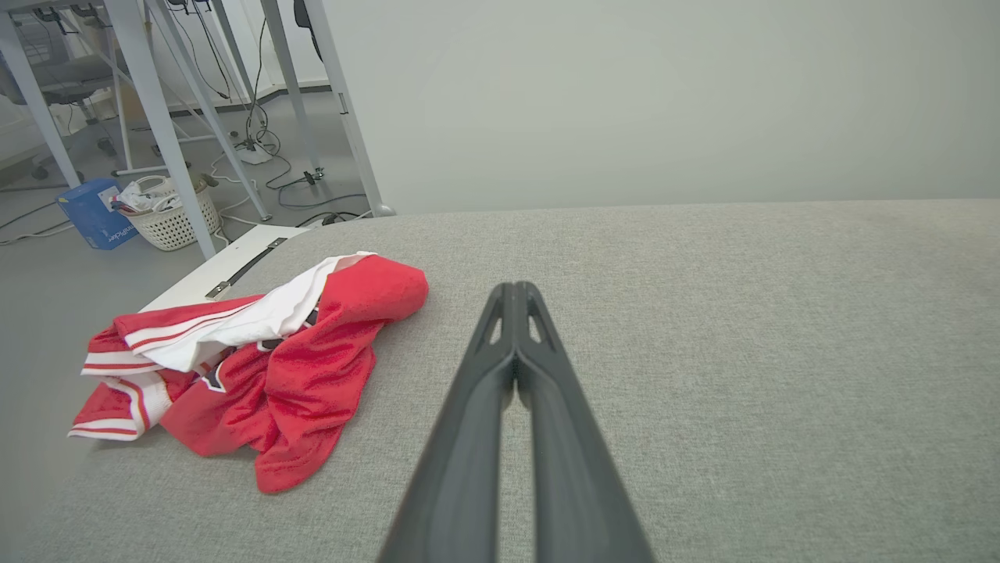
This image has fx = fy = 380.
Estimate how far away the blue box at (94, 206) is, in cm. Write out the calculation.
Actual size ≈ 21.5 cm
Endpoints: (83, 183), (114, 247)
Size in the image = √((114 − 83)² + (247 − 183)²) = 71 px
Distance from the camera = focal length × actual size ÷ size in the image = 380 × 21.5 ÷ 71 = 115.1 cm
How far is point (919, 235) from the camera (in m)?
0.36
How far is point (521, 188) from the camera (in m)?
0.69
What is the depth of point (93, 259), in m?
1.19
